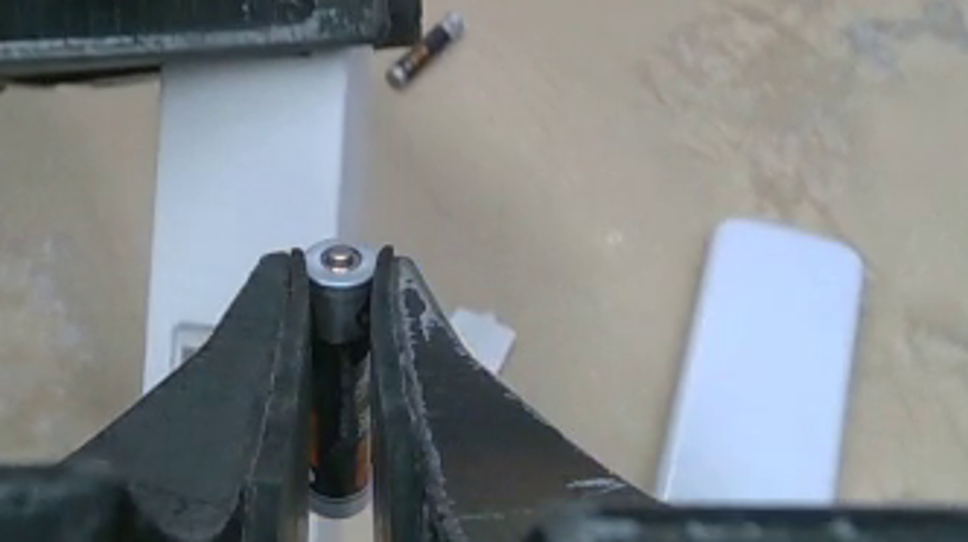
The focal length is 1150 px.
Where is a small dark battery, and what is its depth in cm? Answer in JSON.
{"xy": [333, 377], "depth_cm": 13.4}
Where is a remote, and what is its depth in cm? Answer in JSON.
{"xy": [255, 190], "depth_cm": 20.4}
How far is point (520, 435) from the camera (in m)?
0.087
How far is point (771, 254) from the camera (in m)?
0.407
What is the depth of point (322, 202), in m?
0.202
